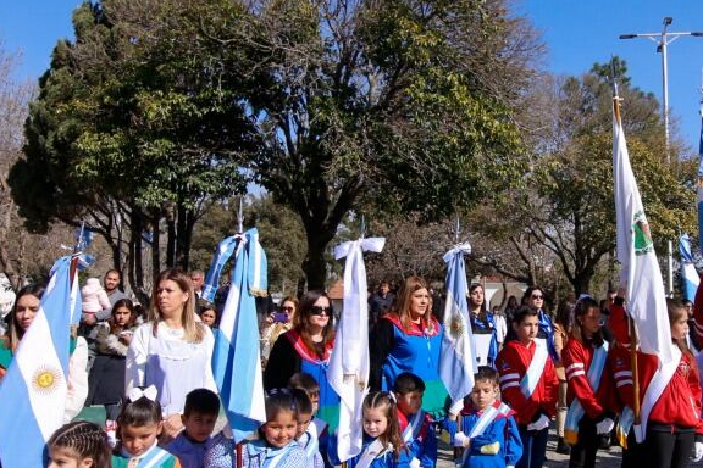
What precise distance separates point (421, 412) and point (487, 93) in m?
11.7

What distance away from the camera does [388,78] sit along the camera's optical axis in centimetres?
1624

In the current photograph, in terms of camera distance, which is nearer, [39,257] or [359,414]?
[359,414]

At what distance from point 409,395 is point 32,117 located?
23012 mm

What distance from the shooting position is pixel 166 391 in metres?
4.93

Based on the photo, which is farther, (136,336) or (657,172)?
(657,172)

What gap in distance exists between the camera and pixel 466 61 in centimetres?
1586

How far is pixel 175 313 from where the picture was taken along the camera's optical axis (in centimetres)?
509

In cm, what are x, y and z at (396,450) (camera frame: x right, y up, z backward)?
(27, -127, -484)

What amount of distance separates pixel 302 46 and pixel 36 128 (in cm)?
1264

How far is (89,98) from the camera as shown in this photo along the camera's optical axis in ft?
66.4

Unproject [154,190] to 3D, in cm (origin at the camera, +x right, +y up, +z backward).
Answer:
(-375, 84, -1664)

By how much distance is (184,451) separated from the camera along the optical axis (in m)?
4.61

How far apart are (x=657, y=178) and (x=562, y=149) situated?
13.5 feet

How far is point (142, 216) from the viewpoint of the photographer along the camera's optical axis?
1007 inches

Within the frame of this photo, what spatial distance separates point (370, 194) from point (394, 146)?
1.58 meters

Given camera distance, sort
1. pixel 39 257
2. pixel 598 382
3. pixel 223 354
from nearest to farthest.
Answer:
pixel 223 354 < pixel 598 382 < pixel 39 257

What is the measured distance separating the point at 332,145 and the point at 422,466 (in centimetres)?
1103

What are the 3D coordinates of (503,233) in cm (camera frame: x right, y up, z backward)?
(508, 2, -2688)

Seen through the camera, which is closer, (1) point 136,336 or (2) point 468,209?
(1) point 136,336

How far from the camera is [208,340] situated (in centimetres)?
520

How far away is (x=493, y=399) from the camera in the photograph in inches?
218

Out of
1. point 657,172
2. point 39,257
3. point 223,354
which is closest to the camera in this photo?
point 223,354
